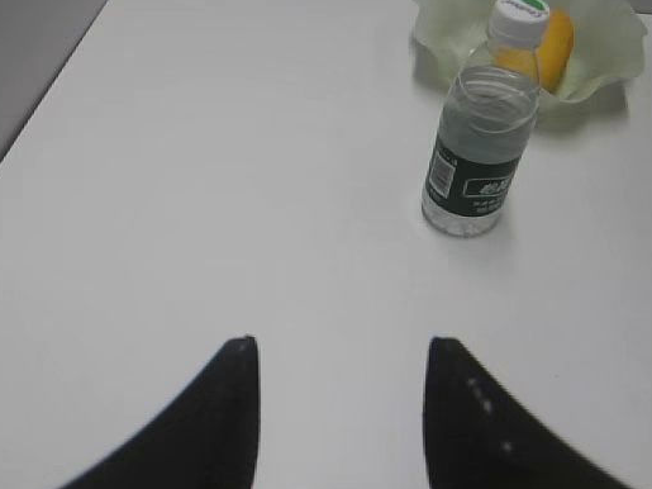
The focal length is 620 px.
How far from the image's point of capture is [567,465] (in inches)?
3.05

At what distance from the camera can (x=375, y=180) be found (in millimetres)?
490

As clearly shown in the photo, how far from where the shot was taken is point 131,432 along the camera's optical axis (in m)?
0.356

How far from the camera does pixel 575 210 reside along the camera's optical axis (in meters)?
0.478

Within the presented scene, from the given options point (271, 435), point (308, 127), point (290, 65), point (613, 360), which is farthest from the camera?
point (290, 65)

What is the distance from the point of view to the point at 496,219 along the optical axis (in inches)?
18.38

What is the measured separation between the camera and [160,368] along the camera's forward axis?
1.251 ft

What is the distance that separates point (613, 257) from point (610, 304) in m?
0.043

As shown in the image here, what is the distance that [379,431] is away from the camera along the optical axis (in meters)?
0.363

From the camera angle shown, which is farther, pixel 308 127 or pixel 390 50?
pixel 390 50

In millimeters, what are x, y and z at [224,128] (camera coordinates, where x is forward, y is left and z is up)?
(521, 85, 98)

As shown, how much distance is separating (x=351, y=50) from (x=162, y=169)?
0.763 feet

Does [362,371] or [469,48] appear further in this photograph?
[469,48]

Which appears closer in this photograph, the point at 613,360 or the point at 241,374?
the point at 241,374

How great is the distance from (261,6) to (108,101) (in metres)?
0.205

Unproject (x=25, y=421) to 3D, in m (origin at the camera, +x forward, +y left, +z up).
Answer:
(0.358, 0.168, -0.099)

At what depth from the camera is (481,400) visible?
93mm

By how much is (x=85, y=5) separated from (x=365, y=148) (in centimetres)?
31.1

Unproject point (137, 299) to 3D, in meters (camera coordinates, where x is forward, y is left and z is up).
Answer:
(0.411, 0.124, -0.036)

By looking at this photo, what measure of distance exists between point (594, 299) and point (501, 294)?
0.062m

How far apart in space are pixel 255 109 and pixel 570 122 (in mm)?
277

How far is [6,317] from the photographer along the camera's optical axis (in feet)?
1.309

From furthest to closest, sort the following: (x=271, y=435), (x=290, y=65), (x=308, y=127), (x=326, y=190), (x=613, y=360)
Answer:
(x=290, y=65)
(x=308, y=127)
(x=326, y=190)
(x=613, y=360)
(x=271, y=435)
